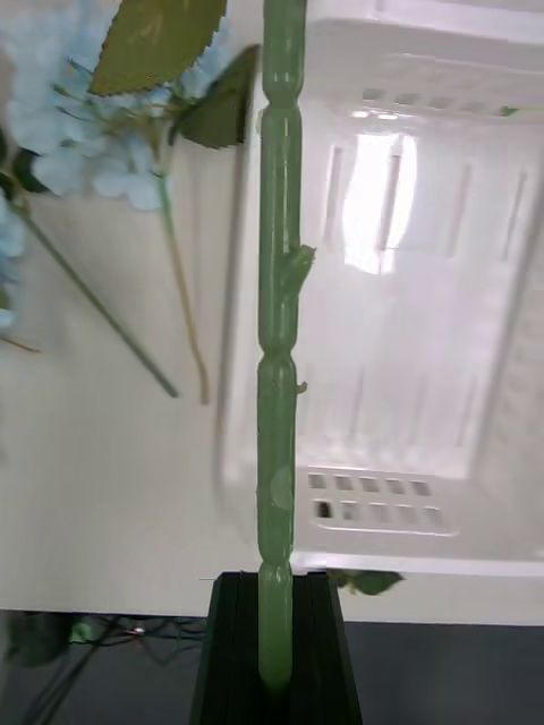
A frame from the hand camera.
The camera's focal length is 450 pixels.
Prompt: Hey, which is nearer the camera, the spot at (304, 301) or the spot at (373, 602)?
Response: the spot at (304, 301)

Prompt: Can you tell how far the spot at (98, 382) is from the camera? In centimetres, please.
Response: ~41 cm

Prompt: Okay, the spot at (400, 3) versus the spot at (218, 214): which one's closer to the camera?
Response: the spot at (400, 3)

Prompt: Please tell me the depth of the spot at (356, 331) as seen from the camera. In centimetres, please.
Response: ~40 cm

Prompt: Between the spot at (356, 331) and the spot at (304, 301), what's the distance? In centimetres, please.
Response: ~5 cm

